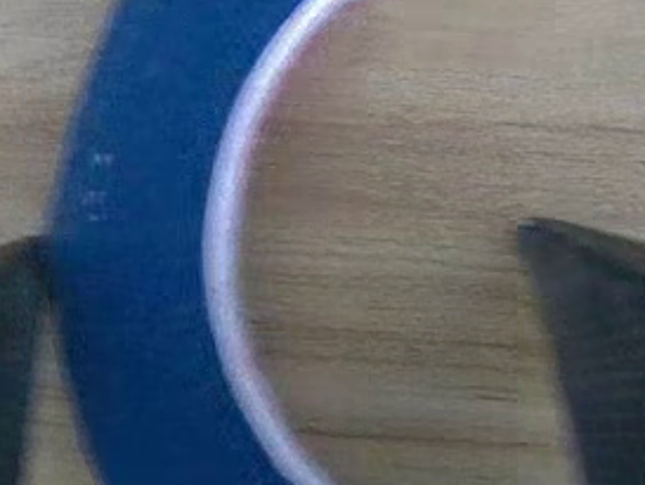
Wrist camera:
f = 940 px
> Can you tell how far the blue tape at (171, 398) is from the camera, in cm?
About 10.4 centimetres
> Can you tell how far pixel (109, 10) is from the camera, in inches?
About 4.4 inches
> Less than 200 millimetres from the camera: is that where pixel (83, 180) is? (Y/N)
Y
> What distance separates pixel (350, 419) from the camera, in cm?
About 11.7 centimetres
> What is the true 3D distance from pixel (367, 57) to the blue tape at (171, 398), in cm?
About 4.8 centimetres
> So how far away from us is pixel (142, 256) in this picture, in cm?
About 10.4 centimetres
